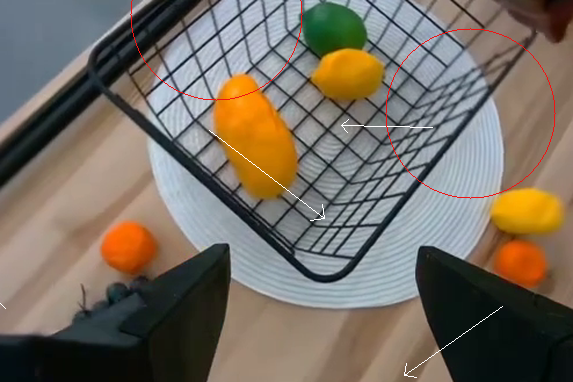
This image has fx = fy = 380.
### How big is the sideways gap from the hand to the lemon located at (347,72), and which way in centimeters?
3.5 right

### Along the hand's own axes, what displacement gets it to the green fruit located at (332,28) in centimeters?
2.3 right; 8.7 up; 30.6 forward

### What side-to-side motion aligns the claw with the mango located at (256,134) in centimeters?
4.5 left

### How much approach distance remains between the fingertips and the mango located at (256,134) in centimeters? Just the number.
22.1

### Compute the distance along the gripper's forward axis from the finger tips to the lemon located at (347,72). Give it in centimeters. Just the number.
27.3

